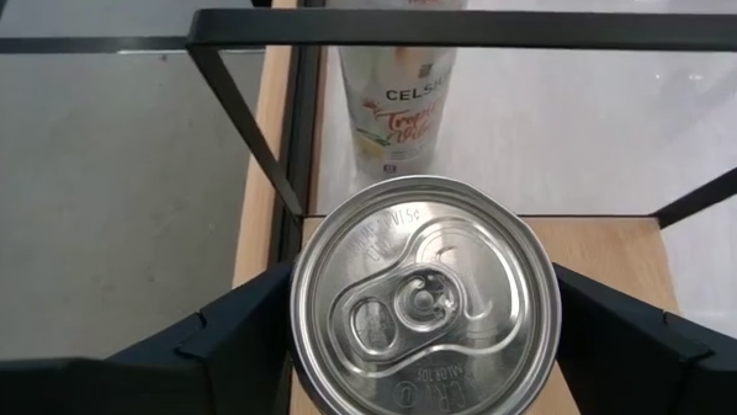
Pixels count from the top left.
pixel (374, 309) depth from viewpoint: 8.2 cm
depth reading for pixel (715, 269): 24.6 cm
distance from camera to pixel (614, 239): 20.7 cm
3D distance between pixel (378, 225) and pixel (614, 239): 17.6 cm
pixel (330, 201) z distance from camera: 27.8 cm
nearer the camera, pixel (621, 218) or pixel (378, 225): pixel (378, 225)
